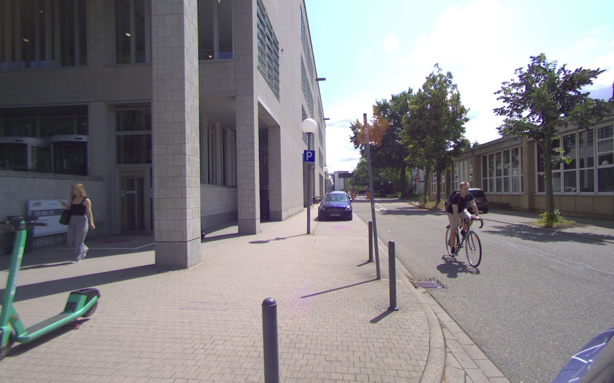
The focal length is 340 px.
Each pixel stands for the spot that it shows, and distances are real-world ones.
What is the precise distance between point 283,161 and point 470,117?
16.8 metres

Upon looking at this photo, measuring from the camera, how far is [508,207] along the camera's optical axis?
23799 mm

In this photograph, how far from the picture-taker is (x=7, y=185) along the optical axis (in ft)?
28.7

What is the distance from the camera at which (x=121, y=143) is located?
1304 cm

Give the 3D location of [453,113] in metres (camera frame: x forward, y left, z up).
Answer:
(26.63, -11.55, 5.93)

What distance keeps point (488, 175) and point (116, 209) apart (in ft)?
88.8

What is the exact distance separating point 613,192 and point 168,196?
17891 millimetres

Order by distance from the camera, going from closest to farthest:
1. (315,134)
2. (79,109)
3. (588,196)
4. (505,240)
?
(505,240) < (79,109) < (588,196) < (315,134)

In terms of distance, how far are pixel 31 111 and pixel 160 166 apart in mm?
10645

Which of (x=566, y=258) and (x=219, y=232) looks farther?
(x=219, y=232)

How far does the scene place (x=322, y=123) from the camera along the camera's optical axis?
73.0 m

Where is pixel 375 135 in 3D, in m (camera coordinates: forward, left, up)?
(56.66, -11.51, 9.14)

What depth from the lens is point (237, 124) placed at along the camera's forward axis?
11.9 meters

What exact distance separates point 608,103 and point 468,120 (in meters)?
14.5

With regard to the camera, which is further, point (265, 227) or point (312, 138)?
point (312, 138)

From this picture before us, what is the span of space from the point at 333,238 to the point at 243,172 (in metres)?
3.85

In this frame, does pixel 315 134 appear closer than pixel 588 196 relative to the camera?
No

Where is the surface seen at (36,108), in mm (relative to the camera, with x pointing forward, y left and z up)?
(12612, 9991, 2968)

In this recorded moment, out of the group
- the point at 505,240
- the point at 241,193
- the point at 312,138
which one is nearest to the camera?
the point at 505,240

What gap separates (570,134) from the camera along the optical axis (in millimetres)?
20426

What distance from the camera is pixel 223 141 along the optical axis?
18.1 m

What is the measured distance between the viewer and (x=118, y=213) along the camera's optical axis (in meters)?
12.8

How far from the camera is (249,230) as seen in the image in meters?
11.8
